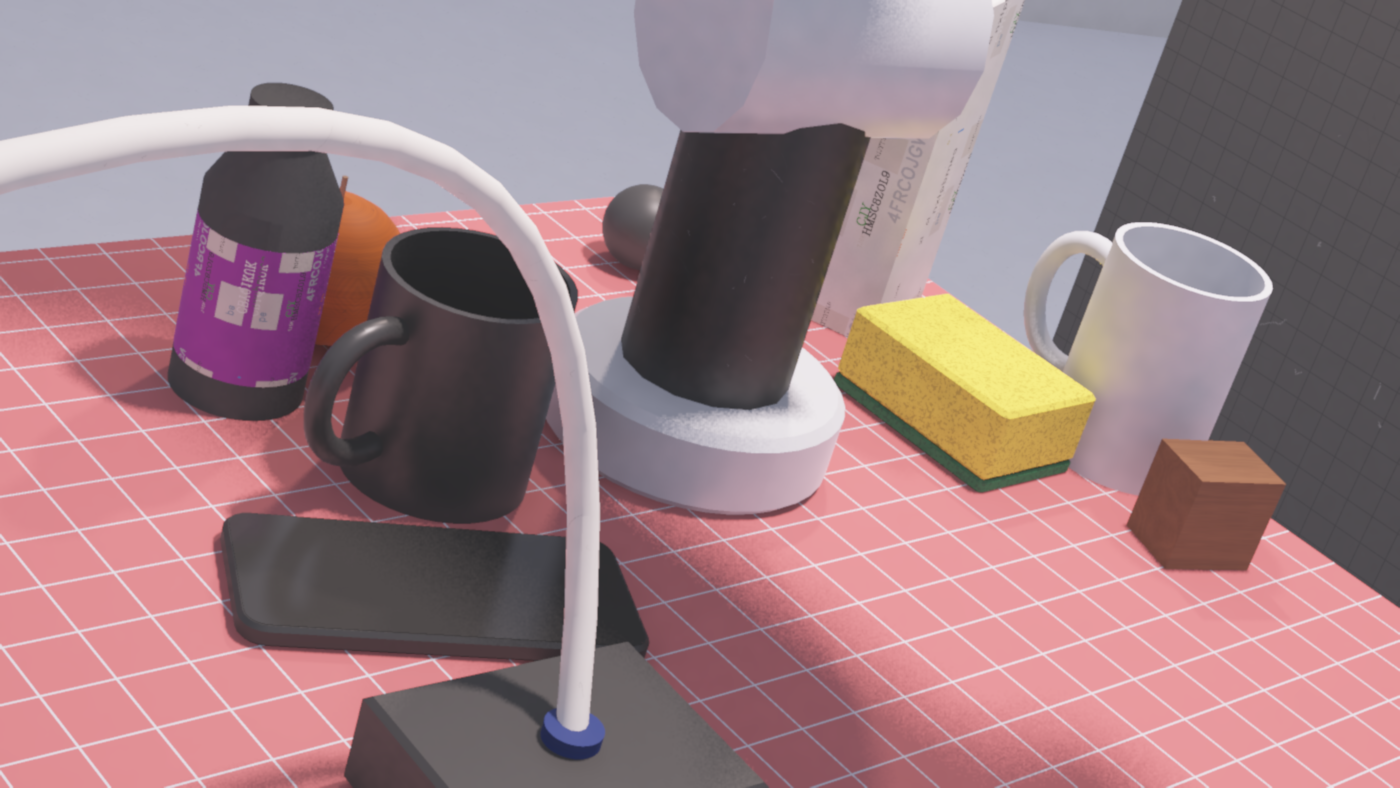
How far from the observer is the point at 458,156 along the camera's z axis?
22.87 inches

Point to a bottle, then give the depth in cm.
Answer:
(257, 275), 83.3 cm

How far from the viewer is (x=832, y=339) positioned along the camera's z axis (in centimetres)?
106.2

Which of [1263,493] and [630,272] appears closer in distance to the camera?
[1263,493]

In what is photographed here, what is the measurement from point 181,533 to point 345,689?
0.309 ft

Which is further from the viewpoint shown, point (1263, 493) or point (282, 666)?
point (1263, 493)

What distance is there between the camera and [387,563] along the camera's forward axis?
2.592ft

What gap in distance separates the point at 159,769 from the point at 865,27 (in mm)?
352

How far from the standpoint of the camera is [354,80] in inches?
140.73

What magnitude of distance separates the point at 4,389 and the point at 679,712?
0.959 feet

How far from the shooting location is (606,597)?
0.808 meters

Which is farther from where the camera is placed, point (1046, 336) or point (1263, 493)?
point (1046, 336)

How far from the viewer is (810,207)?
33.89 inches

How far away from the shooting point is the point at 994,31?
1.026 m

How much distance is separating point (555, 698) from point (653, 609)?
12.4 centimetres

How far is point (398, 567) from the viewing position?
2.591 ft

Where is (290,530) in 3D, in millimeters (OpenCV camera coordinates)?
(-141, 47, 792)

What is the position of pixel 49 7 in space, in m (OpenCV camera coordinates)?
(-0.988, -0.587, 3.504)
